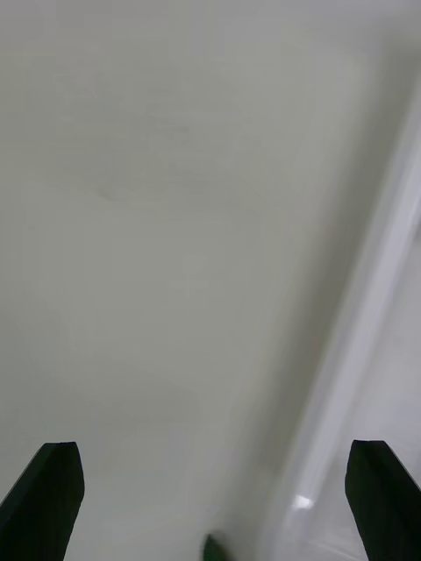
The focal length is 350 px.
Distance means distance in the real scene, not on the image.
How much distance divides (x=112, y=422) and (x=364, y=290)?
0.188 meters

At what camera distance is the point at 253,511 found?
223mm

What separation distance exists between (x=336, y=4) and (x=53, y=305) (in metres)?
0.268

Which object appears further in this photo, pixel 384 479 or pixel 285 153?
pixel 285 153

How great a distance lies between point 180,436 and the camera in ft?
0.755

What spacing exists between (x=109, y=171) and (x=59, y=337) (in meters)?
0.121

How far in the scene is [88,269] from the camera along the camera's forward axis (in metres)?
0.238

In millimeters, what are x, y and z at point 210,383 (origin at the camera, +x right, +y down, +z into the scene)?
(3, 67, 226)

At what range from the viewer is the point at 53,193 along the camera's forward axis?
0.241 metres

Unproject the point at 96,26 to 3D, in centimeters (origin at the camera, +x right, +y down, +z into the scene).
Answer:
(-7.5, -17.6, 23.4)

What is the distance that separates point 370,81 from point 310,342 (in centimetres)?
16.5

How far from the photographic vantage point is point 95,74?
0.772ft

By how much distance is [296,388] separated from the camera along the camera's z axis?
21.8cm

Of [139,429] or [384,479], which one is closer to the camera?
[384,479]

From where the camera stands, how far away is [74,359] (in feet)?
0.791

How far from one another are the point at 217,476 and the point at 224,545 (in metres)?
0.047

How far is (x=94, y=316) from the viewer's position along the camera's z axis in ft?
0.781

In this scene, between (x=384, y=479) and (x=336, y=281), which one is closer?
(x=384, y=479)

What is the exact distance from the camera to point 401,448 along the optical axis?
0.208 metres

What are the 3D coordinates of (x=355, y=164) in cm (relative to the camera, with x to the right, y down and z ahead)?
(9.2, -7.2, 21.0)
